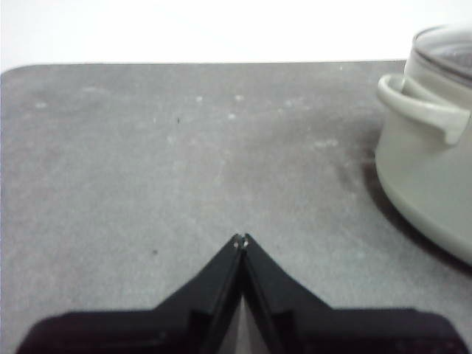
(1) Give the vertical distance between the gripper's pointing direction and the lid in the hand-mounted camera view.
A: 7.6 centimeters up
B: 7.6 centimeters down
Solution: A
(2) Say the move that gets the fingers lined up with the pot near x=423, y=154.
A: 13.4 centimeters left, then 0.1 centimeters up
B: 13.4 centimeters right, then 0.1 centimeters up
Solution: B
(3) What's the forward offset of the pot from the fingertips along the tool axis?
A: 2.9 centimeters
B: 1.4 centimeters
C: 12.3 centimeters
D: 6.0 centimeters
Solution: C
